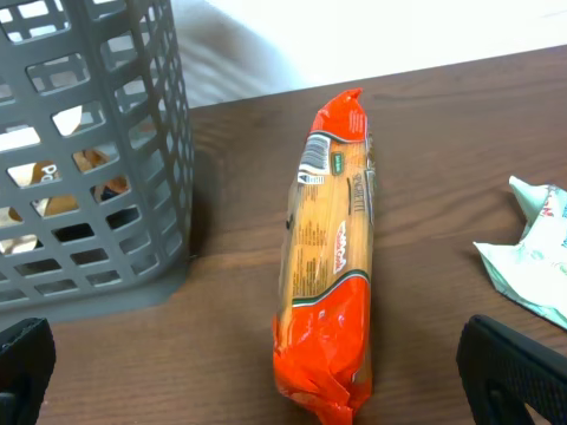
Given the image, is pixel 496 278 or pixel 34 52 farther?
pixel 496 278

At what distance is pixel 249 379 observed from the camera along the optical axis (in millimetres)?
242

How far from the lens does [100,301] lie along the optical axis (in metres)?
0.277

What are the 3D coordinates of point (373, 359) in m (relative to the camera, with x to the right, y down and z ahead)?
(0.056, 0.092, 0.244)

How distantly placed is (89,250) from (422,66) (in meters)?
0.543

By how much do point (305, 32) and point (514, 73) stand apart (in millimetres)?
289

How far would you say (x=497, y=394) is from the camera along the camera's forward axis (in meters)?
0.088

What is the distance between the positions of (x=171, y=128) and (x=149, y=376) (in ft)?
0.551

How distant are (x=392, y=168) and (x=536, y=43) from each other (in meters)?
0.380

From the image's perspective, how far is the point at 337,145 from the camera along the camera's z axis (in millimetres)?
354

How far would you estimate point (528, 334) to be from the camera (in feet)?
0.811

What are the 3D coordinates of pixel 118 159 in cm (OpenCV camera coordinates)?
(-8.9, -2.8, 20.1)

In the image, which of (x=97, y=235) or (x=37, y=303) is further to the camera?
(x=37, y=303)

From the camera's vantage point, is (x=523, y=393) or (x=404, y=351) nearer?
(x=523, y=393)

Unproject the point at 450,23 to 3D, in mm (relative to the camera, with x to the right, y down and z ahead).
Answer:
(235, -268, 553)

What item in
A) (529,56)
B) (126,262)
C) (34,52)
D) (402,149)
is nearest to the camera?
(34,52)

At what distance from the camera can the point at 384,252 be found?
1.028ft

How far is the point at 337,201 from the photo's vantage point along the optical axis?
29.2 centimetres

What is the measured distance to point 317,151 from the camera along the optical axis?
34.3 centimetres

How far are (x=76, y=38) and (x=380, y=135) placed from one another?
0.361m

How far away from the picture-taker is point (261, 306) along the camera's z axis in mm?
285

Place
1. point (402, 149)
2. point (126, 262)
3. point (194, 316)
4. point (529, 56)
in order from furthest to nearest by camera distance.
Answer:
point (529, 56) > point (402, 149) > point (194, 316) > point (126, 262)

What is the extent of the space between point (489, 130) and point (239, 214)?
29.1cm
